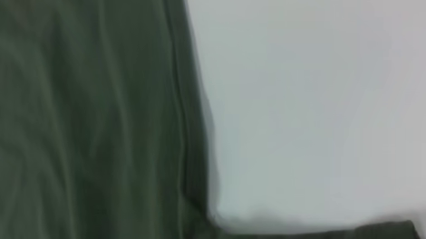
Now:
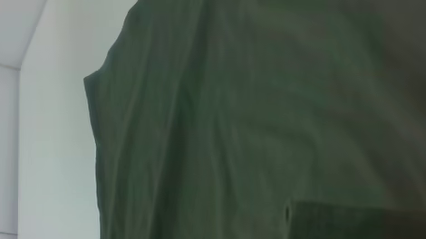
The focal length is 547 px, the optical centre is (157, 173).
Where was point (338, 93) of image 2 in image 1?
[41, 114]
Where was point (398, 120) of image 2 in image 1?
[72, 140]
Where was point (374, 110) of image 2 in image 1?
[60, 131]
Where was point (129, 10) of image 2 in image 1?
out of view
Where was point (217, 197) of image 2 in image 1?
out of view
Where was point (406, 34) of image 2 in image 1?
[81, 72]
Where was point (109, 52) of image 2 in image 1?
out of view
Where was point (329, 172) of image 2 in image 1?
[31, 180]
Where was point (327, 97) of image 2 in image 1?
[34, 117]
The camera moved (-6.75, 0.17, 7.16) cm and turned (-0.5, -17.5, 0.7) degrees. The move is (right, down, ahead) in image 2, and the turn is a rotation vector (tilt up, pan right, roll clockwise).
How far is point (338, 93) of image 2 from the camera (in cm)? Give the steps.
Match in image 1: (41, 114)
Lens distortion: small
With the camera's turn undone = (41, 114) rotated by (0.5, 17.5, -0.7) degrees = (209, 111)
Shift in x = 209 - 338 = -129 px
Pixels from centre = 209 - 157 = 52 px
Depth = (focal length * move right - pixels from centre * move ahead) / shift = (547 * (-6.75) - 52 * 7.16) / (-129) = (-3692.25 - 372.32) / (-129) = -4064.57 / (-129) = 31.5 cm
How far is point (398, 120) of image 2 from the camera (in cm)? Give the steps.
Match in image 1: (72, 140)
Lens distortion: small
With the camera's turn undone = (72, 140) rotated by (0.5, 17.5, -0.7) degrees = (240, 135)
Shift in x = 240 - 398 = -158 px
Pixels from centre = 240 - 157 = 83 px
Depth = (focal length * move right - pixels from centre * move ahead) / shift = (547 * (-6.75) - 83 * 7.16) / (-158) = (-3692.25 - 594.28) / (-158) = -4286.53 / (-158) = 27.1 cm
